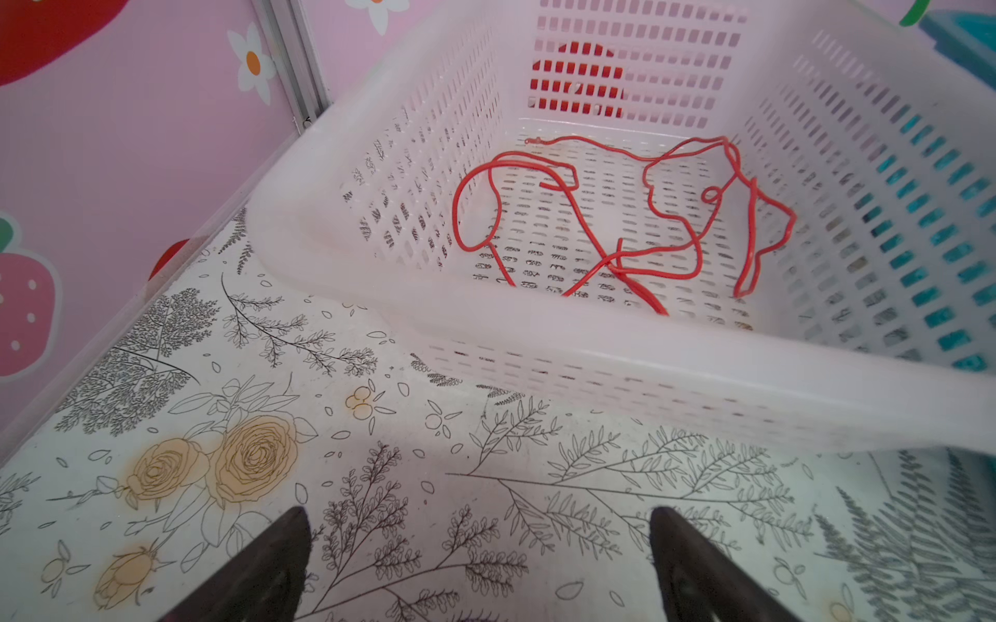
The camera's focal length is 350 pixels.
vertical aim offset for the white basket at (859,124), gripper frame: Up 9.5 centimetres.
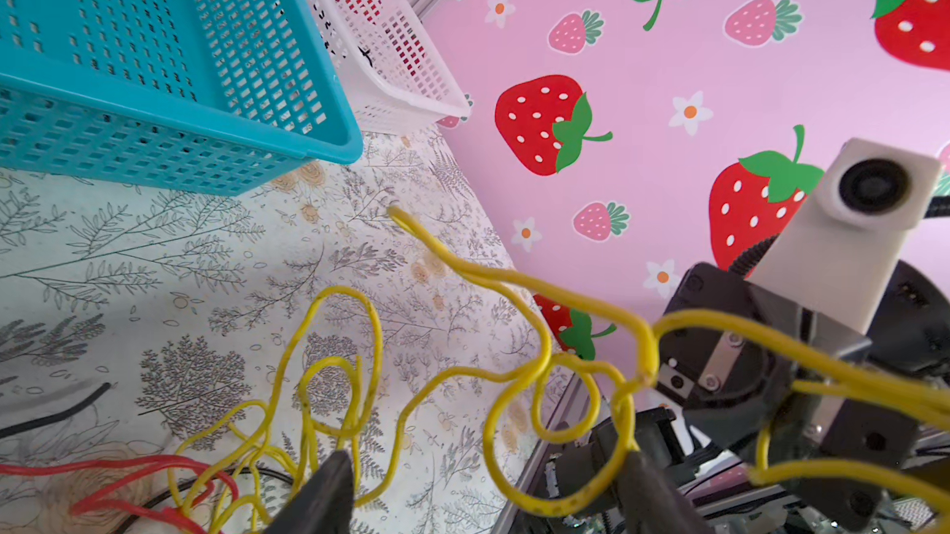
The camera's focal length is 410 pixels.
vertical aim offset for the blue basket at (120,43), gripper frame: Up 7.1 centimetres.
